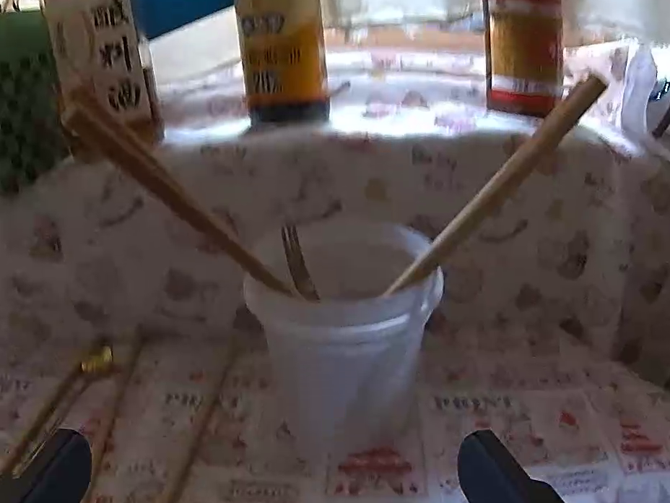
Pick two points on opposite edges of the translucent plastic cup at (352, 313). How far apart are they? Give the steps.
Physical size ≈ 13.0 cm
Edge pixels: (321, 222), (395, 437)
Size in the image = sqrt((395 - 321)^2 + (437 - 222)^2) = 227 px
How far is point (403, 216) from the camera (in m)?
0.275
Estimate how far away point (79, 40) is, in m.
0.235
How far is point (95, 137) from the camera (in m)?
0.108
